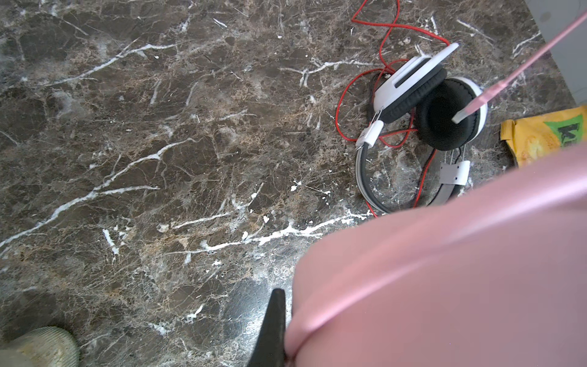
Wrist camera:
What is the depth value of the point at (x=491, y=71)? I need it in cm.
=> 40.4 centimetres.
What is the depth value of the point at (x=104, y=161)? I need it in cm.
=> 30.6 centimetres.
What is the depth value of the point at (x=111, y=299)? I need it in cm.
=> 28.4 centimetres.
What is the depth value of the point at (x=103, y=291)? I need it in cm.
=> 28.4 centimetres.
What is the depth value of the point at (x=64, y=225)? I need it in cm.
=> 28.9 centimetres.
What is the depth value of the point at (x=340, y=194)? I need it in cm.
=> 33.8 centimetres.
